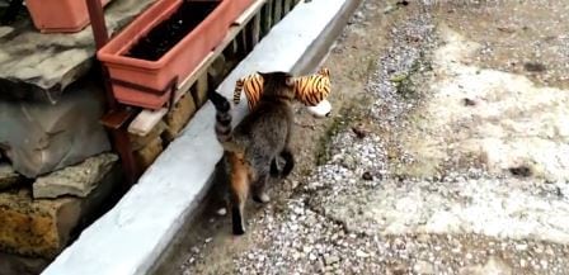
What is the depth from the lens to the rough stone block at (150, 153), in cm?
273.6
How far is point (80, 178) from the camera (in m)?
2.518
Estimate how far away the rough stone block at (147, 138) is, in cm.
270.5
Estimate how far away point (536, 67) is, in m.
3.471
